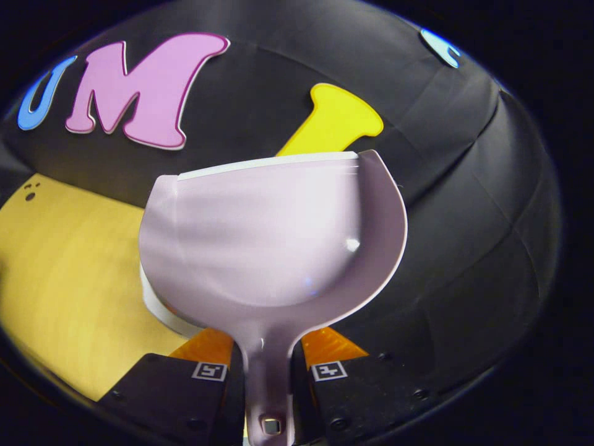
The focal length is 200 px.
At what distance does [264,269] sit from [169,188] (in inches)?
4.72

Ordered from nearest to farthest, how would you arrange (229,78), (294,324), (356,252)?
(294,324) → (356,252) → (229,78)

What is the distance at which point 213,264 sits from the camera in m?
0.139

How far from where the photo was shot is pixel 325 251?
0.144 meters

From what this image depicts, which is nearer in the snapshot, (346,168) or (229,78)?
(346,168)

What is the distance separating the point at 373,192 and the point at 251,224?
0.336 feet

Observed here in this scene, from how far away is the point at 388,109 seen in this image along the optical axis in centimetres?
39.5

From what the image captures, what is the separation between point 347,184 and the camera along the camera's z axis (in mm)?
162

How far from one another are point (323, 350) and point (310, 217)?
4.21 inches

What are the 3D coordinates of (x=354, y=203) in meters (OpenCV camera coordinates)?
(0.048, -0.018, 0.158)

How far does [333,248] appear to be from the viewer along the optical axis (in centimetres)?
14.5

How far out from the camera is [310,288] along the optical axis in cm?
13.2

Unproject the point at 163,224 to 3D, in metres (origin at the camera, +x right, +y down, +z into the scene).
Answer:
(-0.109, 0.001, 0.135)

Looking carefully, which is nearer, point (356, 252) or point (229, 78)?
point (356, 252)

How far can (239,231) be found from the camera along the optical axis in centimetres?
14.8

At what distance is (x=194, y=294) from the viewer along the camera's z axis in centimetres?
11.5

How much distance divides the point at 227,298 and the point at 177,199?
108 mm
